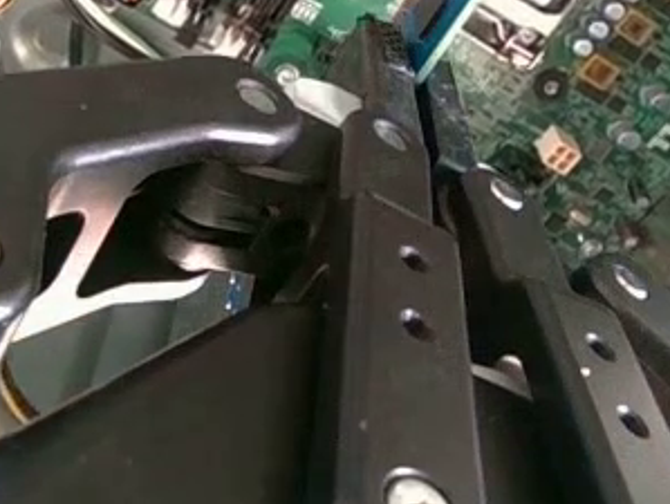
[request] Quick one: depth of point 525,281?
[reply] Roughly 10.5 centimeters.
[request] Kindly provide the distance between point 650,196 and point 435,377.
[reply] Roughly 25.9 centimeters.
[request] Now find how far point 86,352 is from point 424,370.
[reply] Roughly 24.8 centimeters.
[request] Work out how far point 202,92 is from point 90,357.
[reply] Roughly 21.8 centimeters.
